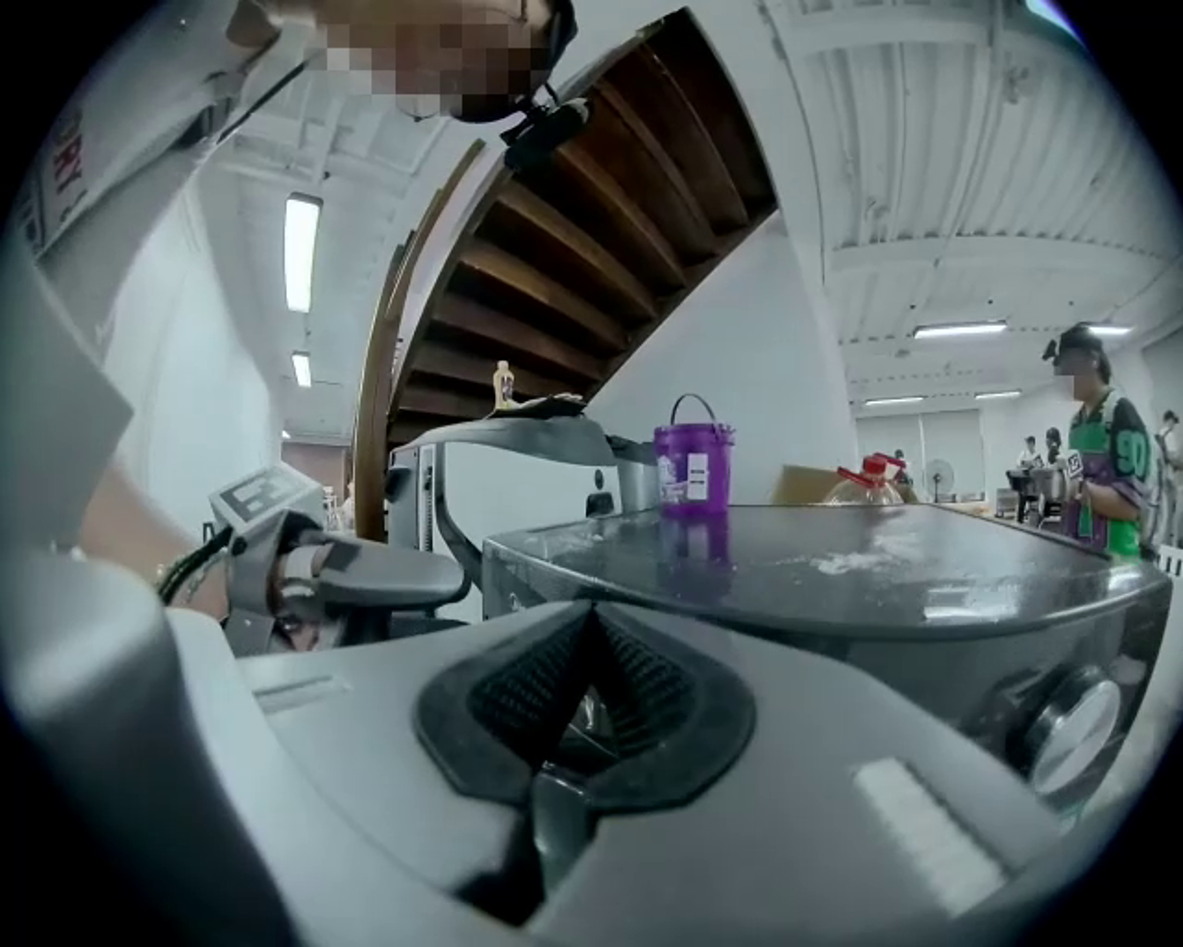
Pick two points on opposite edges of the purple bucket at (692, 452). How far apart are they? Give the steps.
True size ≈ 13.4 cm
Edge pixels: (658, 455), (729, 455)
Size in the image = 729 − 658 = 71 px
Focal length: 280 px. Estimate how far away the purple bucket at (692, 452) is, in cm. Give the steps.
Distance from the camera = focal length × true size ÷ size in the image = 280 × 13.4 ÷ 71 = 52.8 cm
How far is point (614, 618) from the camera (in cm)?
9.4
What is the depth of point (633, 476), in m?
1.168
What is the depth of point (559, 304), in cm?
127.1
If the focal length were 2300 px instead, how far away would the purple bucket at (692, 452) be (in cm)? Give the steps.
Distance from the camera = focal length × true size ÷ size in the image = 2300 × 13.4 ÷ 71 = 434.1 cm
